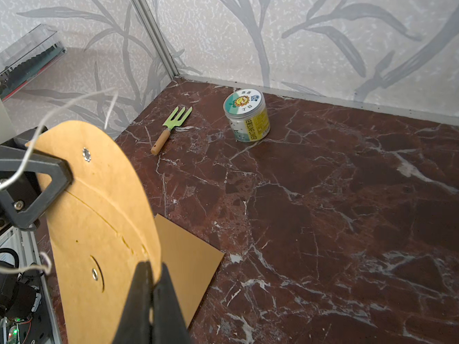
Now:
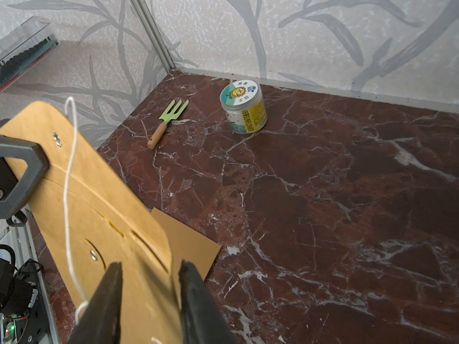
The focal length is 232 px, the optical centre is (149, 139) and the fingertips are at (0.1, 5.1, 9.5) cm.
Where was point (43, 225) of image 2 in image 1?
[53, 235]
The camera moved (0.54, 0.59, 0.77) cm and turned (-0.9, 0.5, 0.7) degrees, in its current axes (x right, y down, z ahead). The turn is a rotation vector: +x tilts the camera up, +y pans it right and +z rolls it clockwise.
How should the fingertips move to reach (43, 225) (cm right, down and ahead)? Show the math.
Same point in image 1: (53, 235)
Lens distortion: small
Without the rotation = (53, 235) rotated by (0.9, -0.5, -0.7) degrees = (52, 232)
Shift in x = 52 - 43 = 9 px, too small to triangulate
Depth by eye ≈ 19.3 cm
Right of the camera ≈ -8.8 cm
Down from the camera ≈ 6.7 cm
Offset = (right, down, depth) - fingertips = (-8.8, 6.7, 19.3) - (0.1, 5.1, 9.5) = (-8.9, 1.6, 9.8) cm
Between the fingers? no
